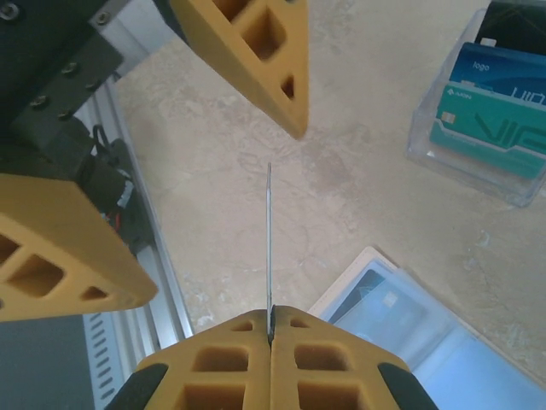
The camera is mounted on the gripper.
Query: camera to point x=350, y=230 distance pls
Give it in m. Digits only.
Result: 0.311
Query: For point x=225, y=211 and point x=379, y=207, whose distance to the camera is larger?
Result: point x=225, y=211
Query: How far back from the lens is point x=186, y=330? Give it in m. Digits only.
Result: 0.334
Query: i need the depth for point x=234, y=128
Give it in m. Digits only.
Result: 0.427
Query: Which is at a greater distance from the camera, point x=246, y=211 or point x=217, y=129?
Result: point x=217, y=129
